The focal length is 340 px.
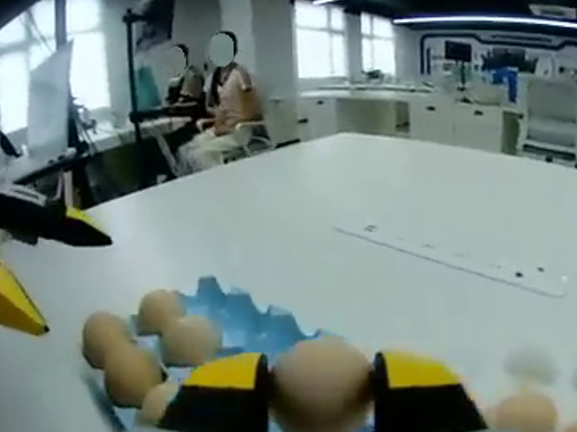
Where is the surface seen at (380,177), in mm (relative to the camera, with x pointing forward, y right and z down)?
(644, 183, -77)

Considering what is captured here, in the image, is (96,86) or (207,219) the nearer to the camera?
(207,219)

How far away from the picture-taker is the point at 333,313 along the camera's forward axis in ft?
0.951

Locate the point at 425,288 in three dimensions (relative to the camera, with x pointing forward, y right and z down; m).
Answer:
(0.307, 0.134, 0.074)

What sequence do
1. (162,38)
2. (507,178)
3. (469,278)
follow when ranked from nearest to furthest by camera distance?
(469,278) → (507,178) → (162,38)

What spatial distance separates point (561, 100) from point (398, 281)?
2.237m

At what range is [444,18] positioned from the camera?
5.159m

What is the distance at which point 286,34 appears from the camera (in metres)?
4.150

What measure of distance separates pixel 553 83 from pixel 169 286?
7.866 ft

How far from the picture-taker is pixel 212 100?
2.365 meters

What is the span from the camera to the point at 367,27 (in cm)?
553.4

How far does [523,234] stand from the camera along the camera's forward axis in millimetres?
372

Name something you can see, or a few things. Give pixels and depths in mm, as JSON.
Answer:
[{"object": "egg", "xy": [321, 389], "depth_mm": 100}]

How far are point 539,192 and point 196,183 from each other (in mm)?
701

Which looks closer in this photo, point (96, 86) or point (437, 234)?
point (437, 234)

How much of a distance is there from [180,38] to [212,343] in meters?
4.981

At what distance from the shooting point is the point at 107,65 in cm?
364.6

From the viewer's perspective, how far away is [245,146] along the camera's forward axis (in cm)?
230.0
